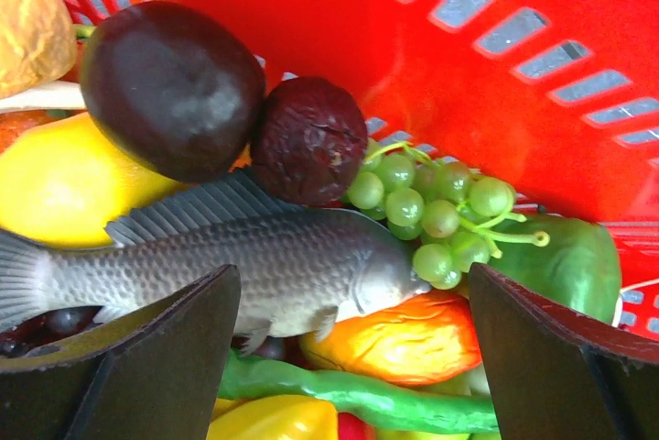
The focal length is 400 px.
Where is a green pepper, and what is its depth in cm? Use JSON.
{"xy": [398, 408], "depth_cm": 19.4}
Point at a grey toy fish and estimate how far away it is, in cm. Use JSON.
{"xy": [323, 261], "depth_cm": 17.4}
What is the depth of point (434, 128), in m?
0.18
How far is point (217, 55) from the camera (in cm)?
13.2
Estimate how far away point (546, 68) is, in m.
0.11
